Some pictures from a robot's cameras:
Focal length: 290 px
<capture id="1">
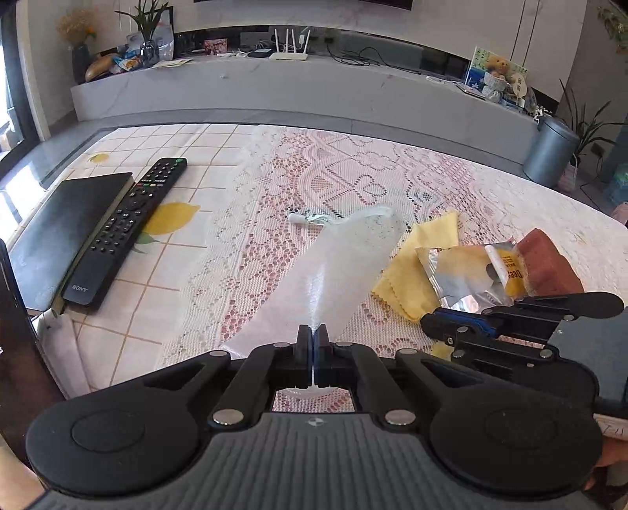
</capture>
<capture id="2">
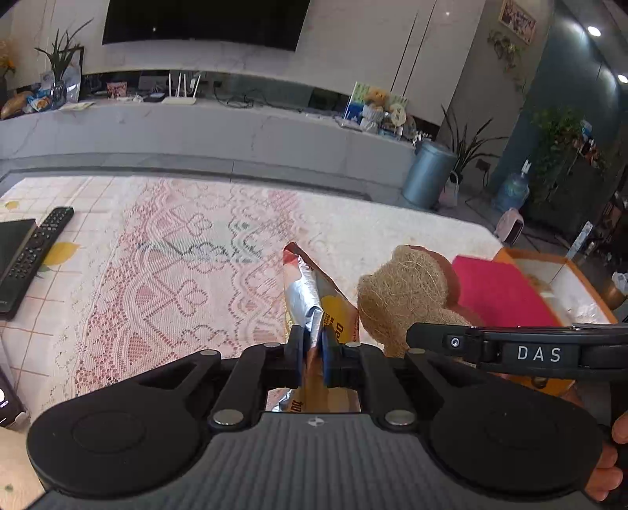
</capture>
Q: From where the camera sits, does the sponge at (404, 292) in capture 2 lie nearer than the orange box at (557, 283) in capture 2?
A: Yes.
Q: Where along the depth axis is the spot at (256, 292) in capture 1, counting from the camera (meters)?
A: 0.221
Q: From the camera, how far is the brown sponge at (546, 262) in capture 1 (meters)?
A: 0.176
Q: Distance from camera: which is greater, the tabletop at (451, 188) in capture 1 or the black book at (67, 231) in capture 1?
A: tabletop
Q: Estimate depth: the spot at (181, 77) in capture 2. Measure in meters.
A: 1.365
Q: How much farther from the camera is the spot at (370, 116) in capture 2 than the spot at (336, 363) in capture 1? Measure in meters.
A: 1.566
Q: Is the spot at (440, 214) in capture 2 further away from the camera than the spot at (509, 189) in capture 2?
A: No.
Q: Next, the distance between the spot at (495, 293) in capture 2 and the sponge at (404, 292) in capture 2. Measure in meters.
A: 0.141
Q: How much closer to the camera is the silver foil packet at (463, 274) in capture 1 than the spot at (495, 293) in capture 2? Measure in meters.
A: 0.040
